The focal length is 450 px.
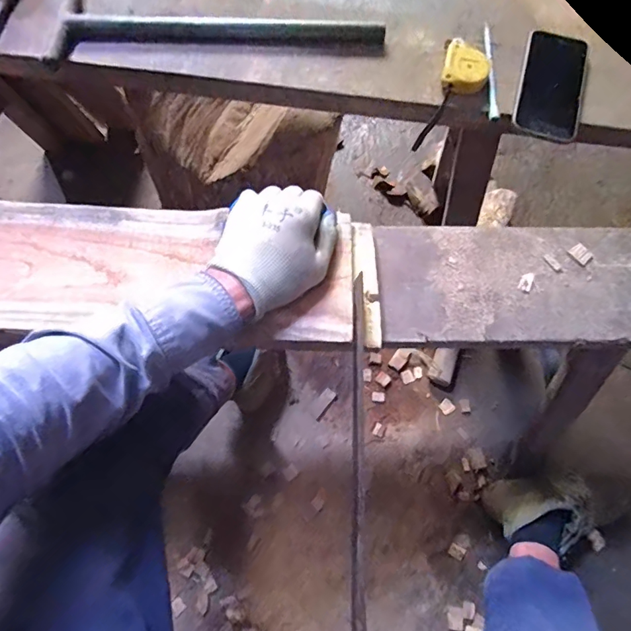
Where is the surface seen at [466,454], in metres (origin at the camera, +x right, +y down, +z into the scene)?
(0.287, 0.264, 0.849)

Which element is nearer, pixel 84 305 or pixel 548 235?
pixel 84 305

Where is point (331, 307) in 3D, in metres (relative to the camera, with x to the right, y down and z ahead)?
(0.014, -0.007, 0.409)

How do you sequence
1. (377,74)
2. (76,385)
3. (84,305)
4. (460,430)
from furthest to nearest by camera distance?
(460,430), (377,74), (84,305), (76,385)

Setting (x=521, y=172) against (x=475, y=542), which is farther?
(x=521, y=172)

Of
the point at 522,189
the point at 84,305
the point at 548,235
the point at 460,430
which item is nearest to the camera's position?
the point at 84,305

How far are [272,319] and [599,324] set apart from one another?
0.324 m

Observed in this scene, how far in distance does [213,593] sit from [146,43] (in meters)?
0.833

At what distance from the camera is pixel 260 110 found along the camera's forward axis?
0.764 metres

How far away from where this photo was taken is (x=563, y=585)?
0.548 m

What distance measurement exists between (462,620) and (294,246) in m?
0.728

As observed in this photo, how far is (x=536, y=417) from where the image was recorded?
84.3 centimetres

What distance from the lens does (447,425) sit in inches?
34.35

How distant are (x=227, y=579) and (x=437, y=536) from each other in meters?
0.370

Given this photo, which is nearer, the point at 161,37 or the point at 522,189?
the point at 161,37

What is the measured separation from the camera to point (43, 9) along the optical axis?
0.580 metres

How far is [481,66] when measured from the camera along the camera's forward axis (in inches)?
21.64

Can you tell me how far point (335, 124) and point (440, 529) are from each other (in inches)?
27.83

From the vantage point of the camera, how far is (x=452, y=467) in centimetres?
83.4

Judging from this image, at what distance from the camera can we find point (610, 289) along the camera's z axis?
0.461 m

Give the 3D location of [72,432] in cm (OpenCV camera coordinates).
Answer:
(-16.6, 8.0, 30.5)

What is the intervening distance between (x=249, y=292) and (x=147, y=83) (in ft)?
1.564

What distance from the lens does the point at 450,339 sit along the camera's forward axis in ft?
1.437
